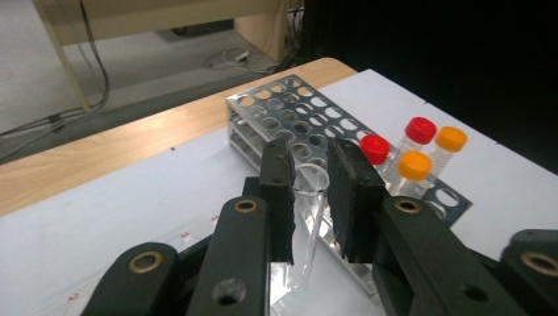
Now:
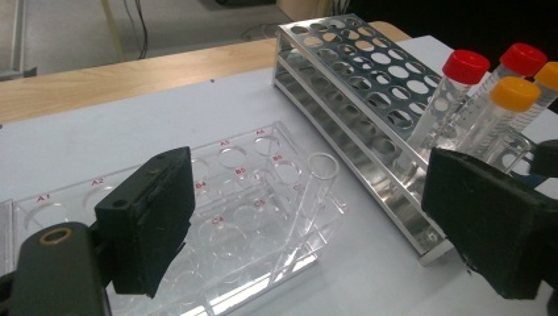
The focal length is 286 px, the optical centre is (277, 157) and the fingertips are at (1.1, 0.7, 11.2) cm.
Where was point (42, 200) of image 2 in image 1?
out of view
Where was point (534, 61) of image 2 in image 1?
[427, 134]
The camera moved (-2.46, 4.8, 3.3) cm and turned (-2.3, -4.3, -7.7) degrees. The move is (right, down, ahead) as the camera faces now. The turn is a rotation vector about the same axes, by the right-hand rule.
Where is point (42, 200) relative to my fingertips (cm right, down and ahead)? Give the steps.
Match in image 1: out of view, so can't triangulate
Depth by eye: about 13.9 cm
Right of the camera: about -11.6 cm
Down from the camera: about 2.1 cm
Offset = (right, down, depth) - fingertips = (-11.6, 2.1, 13.9) - (1.1, 0.7, 11.2) = (-12.7, 1.4, 2.7) cm
Is that point where the fingertips would close? no
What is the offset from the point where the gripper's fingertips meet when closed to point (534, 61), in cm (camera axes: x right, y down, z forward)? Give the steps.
Match in image 1: (427, 134)
Lens distortion: small
With the camera's turn undone = (427, 134) rotated by (2.3, 4.3, 7.7) degrees = (459, 144)
Parallax in y = 144 - 61 = 83 px
Pixels from centre = 144 - 157 = -13 px
Depth = (focal length * move down - pixels from centre * move ahead) / parallax = (286 * 4.8 - (-13) * 3.3) / 83 = (1372.8 - (-42.9)) / 83 = 1415.7 / 83 = 17.1 cm
Right of the camera: about 15.6 cm
Down from the camera: about -5.8 cm
Offset = (right, down, depth) - fingertips = (15.6, -5.8, 17.1) - (1.1, 0.7, 11.2) = (14.5, -6.5, 5.9) cm
Is that point where the fingertips would close? no
